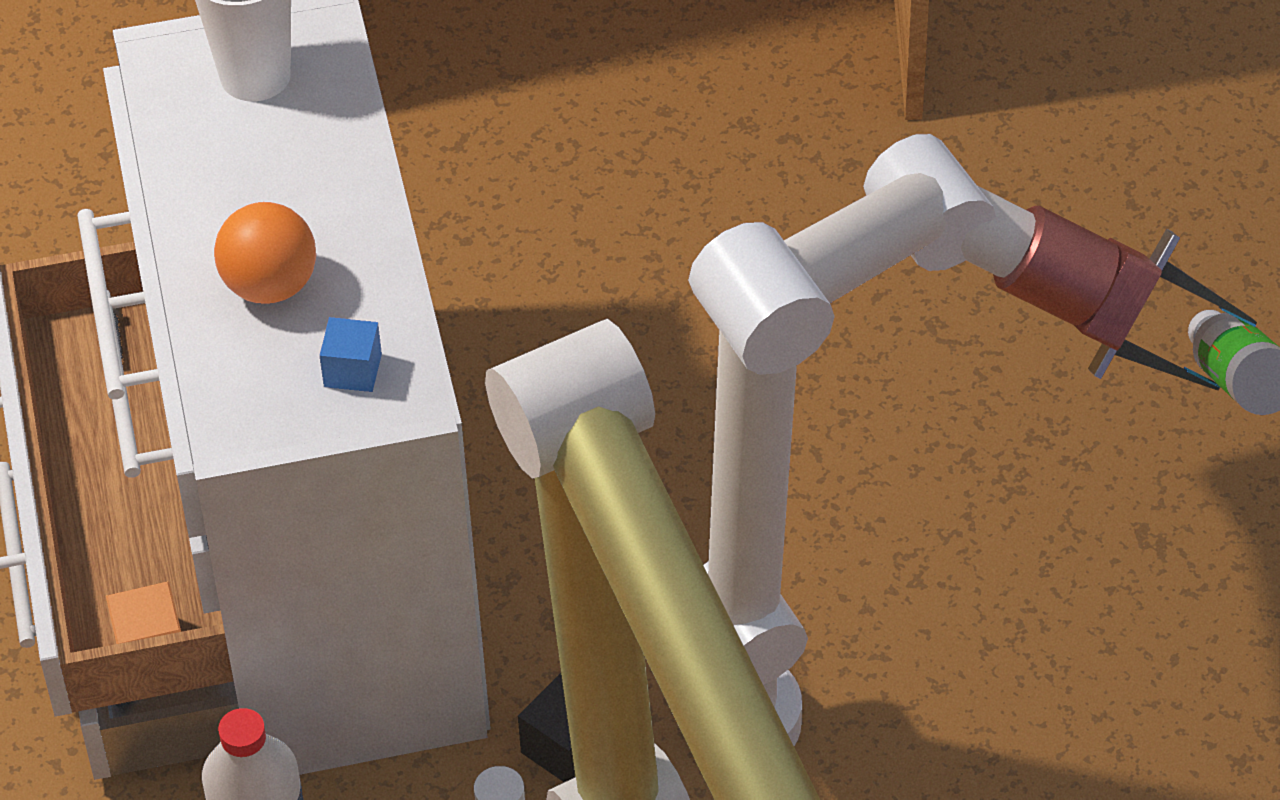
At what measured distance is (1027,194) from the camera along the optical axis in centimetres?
296.9

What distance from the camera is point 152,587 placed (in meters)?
2.566

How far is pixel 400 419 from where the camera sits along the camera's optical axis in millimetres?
2387

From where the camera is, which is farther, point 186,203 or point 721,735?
point 186,203

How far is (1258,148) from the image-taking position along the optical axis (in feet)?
9.826

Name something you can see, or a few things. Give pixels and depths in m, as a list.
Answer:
- cube (350, 354): 2.380 m
- bottle (1238, 360): 2.558 m

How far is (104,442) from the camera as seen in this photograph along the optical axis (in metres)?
2.703

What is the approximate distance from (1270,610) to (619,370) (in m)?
0.763

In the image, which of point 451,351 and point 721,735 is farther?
point 451,351

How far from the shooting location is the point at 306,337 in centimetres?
243.2

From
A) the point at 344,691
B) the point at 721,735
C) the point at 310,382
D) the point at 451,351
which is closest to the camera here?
the point at 721,735

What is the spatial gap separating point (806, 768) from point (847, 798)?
3.8 centimetres

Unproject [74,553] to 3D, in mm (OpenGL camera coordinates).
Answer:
(-402, -109, -2641)

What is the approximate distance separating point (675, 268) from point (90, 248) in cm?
55.9

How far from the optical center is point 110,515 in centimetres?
266.1

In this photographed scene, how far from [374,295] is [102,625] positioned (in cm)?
33.7

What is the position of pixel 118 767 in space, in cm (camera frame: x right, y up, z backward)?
(-36.8, -25.9, -262.2)

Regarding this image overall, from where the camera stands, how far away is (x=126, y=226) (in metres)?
2.969
